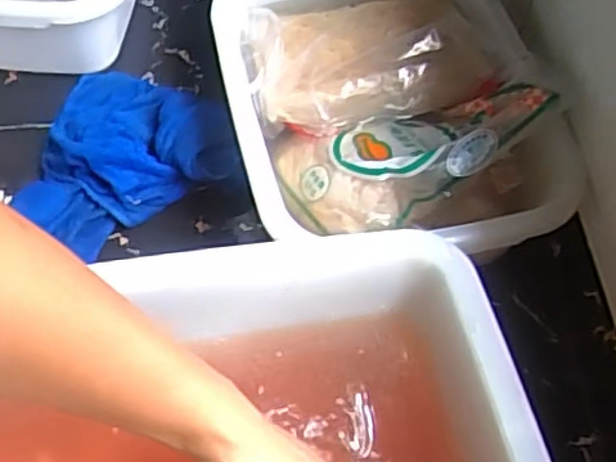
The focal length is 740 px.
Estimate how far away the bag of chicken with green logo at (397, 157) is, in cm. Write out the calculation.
Endpoints: (273, 166), (557, 105)
Real size ≈ 22.3 cm
Size in the image = sqrt((557 - 273)^2 + (166 - 105)^2) = 290 px
Depth = focal length * real size / size in the image = 740 * 22.3 / 290 = 56.9 cm
